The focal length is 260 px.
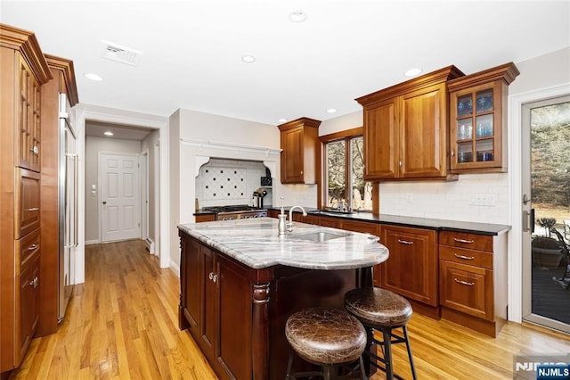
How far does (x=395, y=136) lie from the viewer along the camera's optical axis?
10.3 feet

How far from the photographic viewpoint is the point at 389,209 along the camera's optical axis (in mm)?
3670

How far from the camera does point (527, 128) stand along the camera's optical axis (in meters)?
2.52

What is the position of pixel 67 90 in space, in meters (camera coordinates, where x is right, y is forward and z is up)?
(-2.17, 2.63, 0.99)

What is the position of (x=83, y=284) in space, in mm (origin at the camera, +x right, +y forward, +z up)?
(-2723, 3559, -1268)

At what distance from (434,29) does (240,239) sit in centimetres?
214

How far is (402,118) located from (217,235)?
2.46m

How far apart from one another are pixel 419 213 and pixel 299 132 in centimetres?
239

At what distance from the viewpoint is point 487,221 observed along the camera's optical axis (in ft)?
8.93

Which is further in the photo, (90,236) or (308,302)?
(90,236)

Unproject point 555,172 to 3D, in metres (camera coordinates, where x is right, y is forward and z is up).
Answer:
(2.46, 2.40, 0.16)

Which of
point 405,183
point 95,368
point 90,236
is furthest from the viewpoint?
point 90,236

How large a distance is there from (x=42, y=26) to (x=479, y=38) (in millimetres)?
3420

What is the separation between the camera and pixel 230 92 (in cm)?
331

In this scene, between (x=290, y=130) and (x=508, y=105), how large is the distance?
3114 mm

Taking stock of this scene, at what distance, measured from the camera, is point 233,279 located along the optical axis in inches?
60.6

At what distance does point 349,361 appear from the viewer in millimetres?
1156

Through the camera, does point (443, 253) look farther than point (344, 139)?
No

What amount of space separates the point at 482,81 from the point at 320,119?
101 inches

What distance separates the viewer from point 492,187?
8.80 ft

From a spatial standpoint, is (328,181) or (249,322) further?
(328,181)

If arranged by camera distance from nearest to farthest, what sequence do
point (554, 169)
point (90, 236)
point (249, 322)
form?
point (249, 322) < point (554, 169) < point (90, 236)

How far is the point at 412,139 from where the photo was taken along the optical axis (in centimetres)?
298
